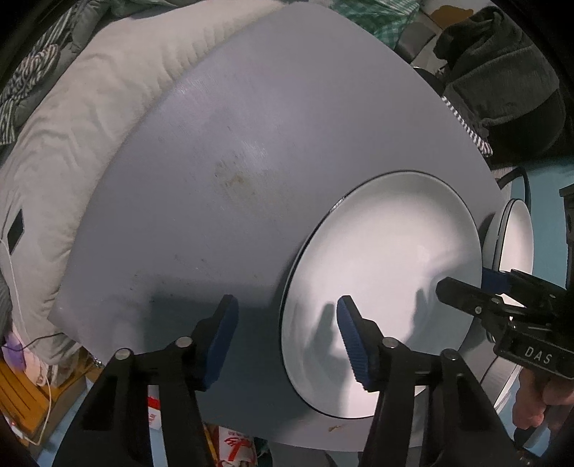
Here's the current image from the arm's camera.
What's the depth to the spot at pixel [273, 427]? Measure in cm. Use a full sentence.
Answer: From the viewpoint of this photo, the spot at pixel [273, 427] is 13.9 centimetres away.
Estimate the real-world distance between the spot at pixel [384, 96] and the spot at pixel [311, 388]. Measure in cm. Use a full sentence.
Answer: The spot at pixel [384, 96] and the spot at pixel [311, 388] sit about 21.7 centimetres from each other.
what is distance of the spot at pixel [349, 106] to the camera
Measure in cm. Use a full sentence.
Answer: The range from the camera to the spot at pixel [349, 106] is 12.9 centimetres.
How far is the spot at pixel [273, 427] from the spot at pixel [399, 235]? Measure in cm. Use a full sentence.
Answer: The real-world distance between the spot at pixel [273, 427] and the spot at pixel [399, 235] is approximately 18.1 centimetres.
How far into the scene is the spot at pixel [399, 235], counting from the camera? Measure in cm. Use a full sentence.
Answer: The spot at pixel [399, 235] has a depth from the camera of 13.1 centimetres.
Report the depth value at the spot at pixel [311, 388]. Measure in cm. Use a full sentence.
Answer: The spot at pixel [311, 388] lies at roughly 11.8 centimetres from the camera.
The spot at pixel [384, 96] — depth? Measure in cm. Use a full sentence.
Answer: The spot at pixel [384, 96] lies at roughly 13.4 centimetres from the camera.
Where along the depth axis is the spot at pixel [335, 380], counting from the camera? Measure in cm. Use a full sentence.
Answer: The camera sees the spot at pixel [335, 380] at a depth of 12.8 centimetres.
